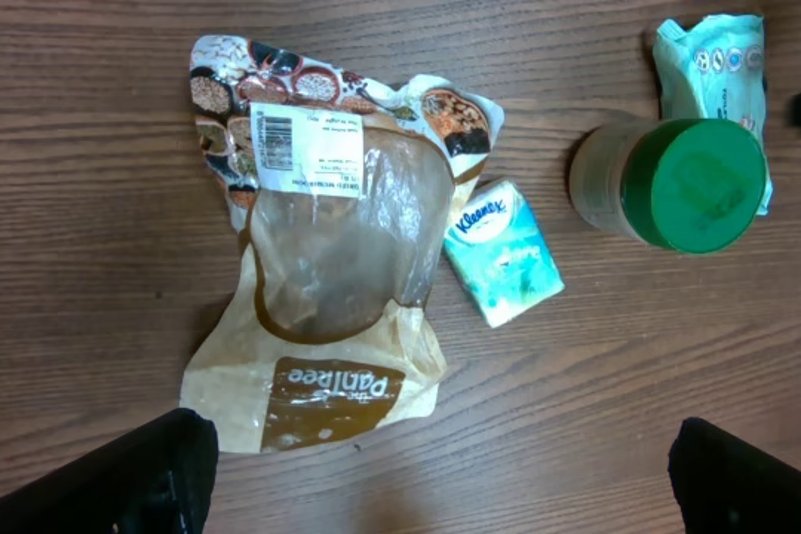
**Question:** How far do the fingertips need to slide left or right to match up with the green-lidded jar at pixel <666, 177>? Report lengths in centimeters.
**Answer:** 10.7 centimeters to the right.

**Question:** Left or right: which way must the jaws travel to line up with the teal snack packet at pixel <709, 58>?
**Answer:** Right.

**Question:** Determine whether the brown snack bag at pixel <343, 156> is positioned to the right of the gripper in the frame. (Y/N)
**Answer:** N.

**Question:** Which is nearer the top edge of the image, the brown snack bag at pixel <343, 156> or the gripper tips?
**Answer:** The brown snack bag at pixel <343, 156>.

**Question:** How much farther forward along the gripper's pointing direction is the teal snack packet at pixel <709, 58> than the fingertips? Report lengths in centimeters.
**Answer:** About 23.4 centimeters.

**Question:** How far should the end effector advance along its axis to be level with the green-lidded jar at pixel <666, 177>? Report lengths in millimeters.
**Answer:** About 152 millimeters.

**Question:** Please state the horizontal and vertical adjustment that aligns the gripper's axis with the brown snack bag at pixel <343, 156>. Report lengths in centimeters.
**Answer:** 4.4 centimeters to the left / 2.1 centimeters up.

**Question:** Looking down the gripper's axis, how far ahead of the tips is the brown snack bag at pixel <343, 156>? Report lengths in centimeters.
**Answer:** About 14.9 centimeters.

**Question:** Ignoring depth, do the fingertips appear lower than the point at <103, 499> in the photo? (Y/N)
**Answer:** N.

